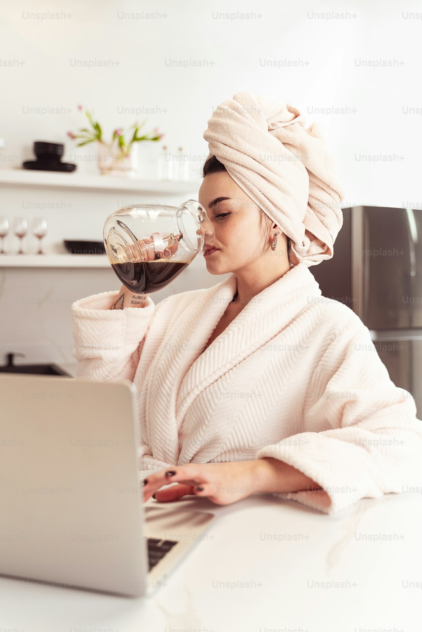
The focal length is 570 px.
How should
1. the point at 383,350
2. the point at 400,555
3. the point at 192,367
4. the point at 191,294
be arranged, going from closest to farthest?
the point at 400,555, the point at 192,367, the point at 191,294, the point at 383,350

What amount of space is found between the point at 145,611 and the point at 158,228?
2.49ft

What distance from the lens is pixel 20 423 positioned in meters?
0.61

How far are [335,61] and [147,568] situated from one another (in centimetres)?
362

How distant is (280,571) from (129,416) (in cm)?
29

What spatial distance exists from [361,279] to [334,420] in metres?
1.84

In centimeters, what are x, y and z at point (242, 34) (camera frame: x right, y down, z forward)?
(19, -167, 335)

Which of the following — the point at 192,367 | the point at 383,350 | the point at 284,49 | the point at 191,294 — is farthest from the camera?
the point at 284,49

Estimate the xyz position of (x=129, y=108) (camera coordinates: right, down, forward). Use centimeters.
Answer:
(-45, -115, 313)

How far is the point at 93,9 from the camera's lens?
3.02 meters

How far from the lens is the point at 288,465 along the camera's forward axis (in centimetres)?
91

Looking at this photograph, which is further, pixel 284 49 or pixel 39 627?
pixel 284 49

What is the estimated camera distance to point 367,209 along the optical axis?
2787mm

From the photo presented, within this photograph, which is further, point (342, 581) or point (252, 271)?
point (252, 271)

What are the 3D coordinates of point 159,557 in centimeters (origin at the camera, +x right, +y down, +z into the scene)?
(-6, 30, 70)

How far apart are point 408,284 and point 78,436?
2.62 metres

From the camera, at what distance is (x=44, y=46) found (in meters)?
2.94

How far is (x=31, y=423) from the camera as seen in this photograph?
608 millimetres

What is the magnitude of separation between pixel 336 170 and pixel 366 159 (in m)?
2.38

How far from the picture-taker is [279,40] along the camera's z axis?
343cm

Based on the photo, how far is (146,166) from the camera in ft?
10.5

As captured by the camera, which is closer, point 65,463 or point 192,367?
point 65,463

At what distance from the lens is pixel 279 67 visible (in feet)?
11.3
